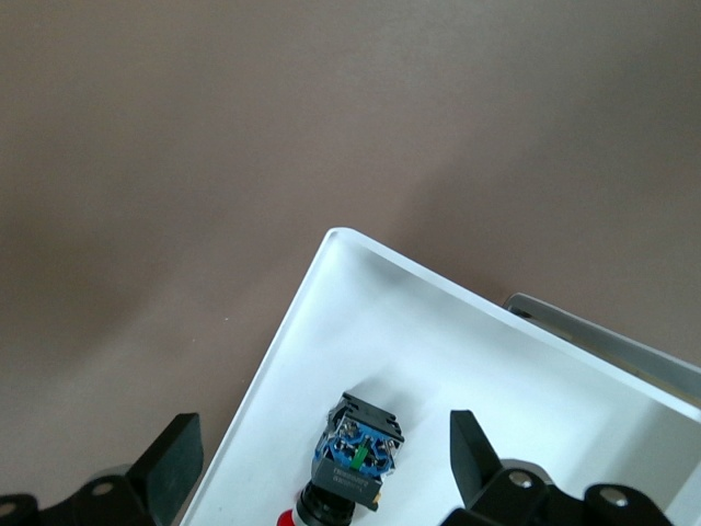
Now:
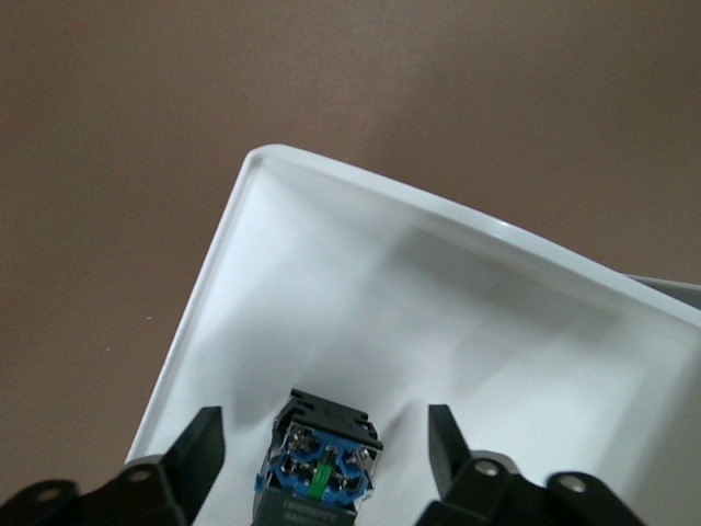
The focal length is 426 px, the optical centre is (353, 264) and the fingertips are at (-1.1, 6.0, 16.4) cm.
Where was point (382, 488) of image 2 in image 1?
[401, 468]
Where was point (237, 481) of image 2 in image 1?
[299, 451]
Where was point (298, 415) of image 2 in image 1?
[348, 412]
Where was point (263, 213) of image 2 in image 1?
[334, 269]
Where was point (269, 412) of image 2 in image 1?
[325, 405]
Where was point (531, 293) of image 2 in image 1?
[537, 348]
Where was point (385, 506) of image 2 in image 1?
[401, 480]
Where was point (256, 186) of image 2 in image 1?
[331, 250]
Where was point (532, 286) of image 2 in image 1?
[538, 344]
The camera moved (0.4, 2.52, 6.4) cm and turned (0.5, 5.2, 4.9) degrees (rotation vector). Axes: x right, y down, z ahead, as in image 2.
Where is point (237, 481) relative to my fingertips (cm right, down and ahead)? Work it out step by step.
In image 1: (299, 451)
Lens distortion: small
Corrected for the turn = (299, 451) rotated by (-0.5, -5.2, -4.9) degrees = (276, 464)
Disparity in x = 276 − 237 = 39 px
Pixels from centre = 276 − 353 = -77 px
Depth = (focal length × move right − pixels from centre × move ahead) ÷ disparity = (426 × 0.4 − (-77) × 6.4) ÷ 39 = (170.4 − (-492.8)) ÷ 39 = 663.2 ÷ 39 = 17.0 cm
Right of the camera ≈ -4.7 cm
Down from the camera ≈ 8.8 cm
Offset = (right, down, depth) − fingertips = (-4.7, 8.8, 17.0) − (-1.1, 6.0, 16.4) = (-3.6, 2.8, 0.6) cm
Would closing now pinch that exact spot? no
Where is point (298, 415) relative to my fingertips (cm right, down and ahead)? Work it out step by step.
In image 1: (348, 412)
Lens distortion: small
Corrected for the turn = (348, 412) rotated by (-0.5, -5.2, -4.9) degrees = (322, 418)
Disparity in x = 322 − 298 = 24 px
Pixels from centre = 322 − 353 = -31 px
Depth = (focal length × move right − pixels from centre × move ahead) ÷ disparity = (426 × 0.4 − (-31) × 6.4) ÷ 24 = (170.4 − (-198.4)) ÷ 24 = 368.8 ÷ 24 = 15.4 cm
Right of the camera = (x − centre x) × depth ÷ focal length = (298 − 353) × 15.4 ÷ 426 = -2.0 cm
Down from the camera = (y − centre y) × depth ÷ focal length = (415 − 264) × 15.4 ÷ 426 = 5.5 cm
Offset = (right, down, depth) − fingertips = (-2.0, 5.5, 15.4) − (-1.1, 6.0, 16.4) = (-0.9, -0.5, -1.0) cm
Would closing now pinch that exact spot? yes
